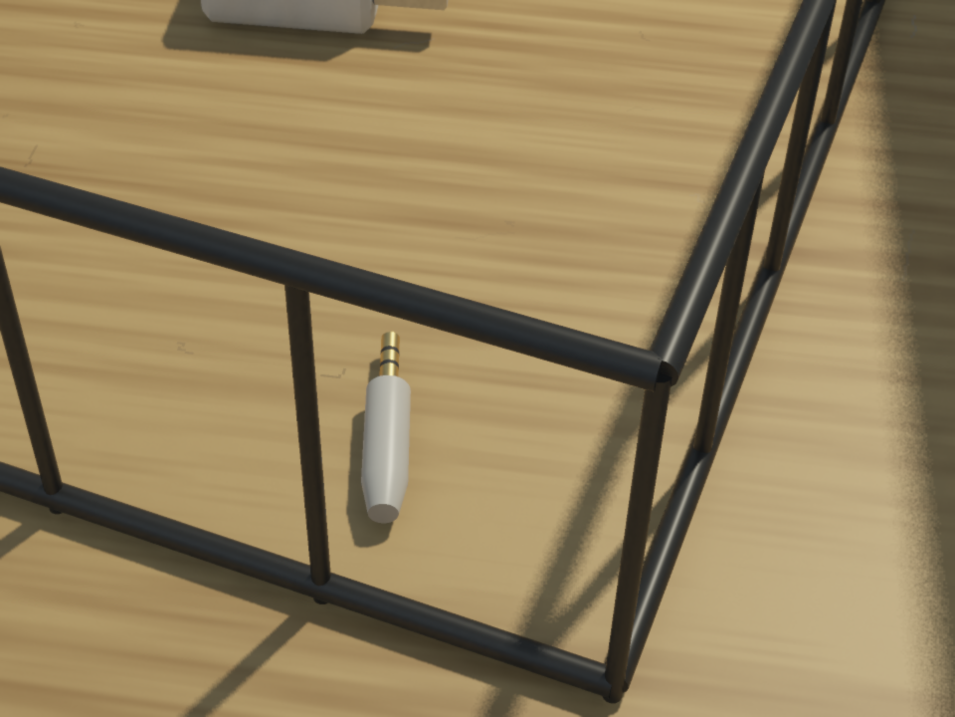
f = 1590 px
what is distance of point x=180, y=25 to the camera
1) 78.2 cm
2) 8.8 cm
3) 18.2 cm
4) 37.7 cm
4
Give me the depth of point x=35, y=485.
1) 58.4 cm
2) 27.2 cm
2
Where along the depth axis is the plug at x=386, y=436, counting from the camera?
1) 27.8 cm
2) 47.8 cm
1
